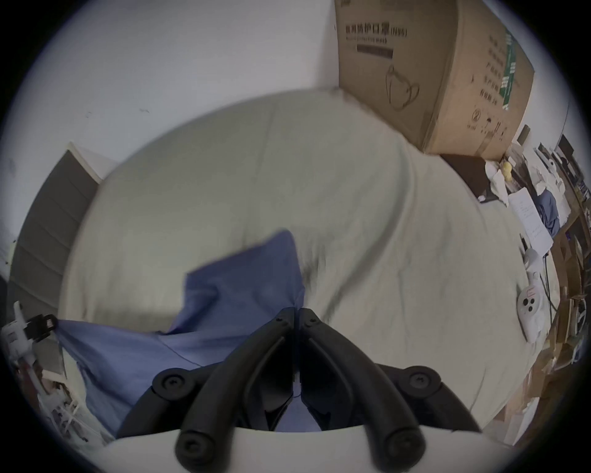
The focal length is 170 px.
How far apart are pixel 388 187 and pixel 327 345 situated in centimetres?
28.0

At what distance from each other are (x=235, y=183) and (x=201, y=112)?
2.109ft

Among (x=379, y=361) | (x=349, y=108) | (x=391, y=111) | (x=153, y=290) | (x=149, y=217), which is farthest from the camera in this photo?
(x=349, y=108)

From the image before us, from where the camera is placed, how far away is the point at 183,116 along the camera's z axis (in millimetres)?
580

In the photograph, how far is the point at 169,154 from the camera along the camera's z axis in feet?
1.441

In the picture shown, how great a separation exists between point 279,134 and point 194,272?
1.171ft

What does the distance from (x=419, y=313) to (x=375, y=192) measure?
0.637ft

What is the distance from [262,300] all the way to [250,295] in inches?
0.64

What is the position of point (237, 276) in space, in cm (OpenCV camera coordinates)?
(-7.4, 5.0, 21.3)

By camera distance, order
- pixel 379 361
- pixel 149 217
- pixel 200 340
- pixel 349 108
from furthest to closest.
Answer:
pixel 349 108
pixel 149 217
pixel 200 340
pixel 379 361

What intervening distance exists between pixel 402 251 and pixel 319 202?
140mm

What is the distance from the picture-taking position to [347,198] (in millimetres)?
261

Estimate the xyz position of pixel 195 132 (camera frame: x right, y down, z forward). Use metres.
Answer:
(-0.356, -0.372, 0.487)

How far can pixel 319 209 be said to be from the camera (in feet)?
0.837

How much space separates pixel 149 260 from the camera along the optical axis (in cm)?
24.7

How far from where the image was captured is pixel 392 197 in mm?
255

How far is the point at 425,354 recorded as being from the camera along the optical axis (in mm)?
143

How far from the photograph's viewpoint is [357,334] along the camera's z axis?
6.73 inches

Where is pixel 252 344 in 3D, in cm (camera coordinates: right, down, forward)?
(-1.9, 4.9, 6.9)

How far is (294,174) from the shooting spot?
0.980 ft

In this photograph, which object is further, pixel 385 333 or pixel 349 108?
pixel 349 108

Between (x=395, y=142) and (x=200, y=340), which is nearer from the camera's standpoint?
(x=200, y=340)

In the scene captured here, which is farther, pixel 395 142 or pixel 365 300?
pixel 395 142
